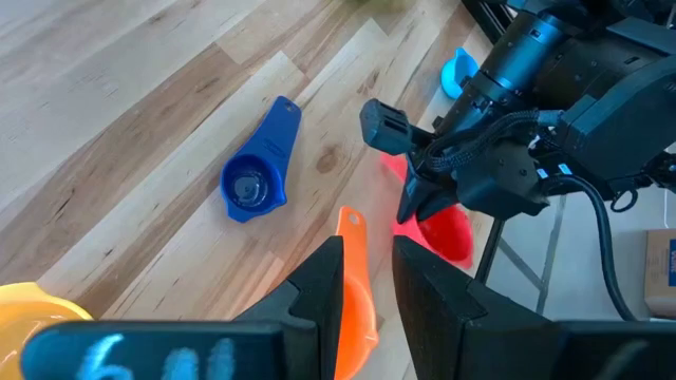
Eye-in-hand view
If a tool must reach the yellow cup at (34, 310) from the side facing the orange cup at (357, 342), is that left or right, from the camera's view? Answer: right
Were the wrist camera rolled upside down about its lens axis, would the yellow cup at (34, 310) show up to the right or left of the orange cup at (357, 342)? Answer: right
